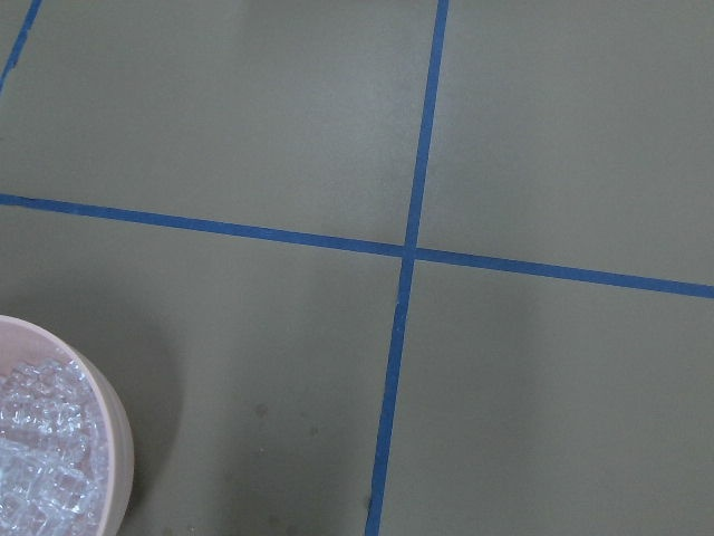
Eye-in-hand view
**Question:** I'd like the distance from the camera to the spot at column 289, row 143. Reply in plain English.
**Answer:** Around 45.8cm.

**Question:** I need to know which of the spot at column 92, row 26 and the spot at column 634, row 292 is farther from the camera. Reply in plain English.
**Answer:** My answer is the spot at column 92, row 26.

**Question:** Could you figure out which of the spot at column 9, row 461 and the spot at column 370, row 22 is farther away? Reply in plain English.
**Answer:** The spot at column 370, row 22 is further away.

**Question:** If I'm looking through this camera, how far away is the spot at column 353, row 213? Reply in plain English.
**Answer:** The depth is 43.8cm.

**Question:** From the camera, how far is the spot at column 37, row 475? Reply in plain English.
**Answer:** Somewhere near 34.5cm.

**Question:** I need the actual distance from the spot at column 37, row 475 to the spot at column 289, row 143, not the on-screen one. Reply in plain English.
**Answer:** Estimated: 31.5cm.

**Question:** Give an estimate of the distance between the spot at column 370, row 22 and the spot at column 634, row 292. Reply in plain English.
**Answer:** Around 33.7cm.

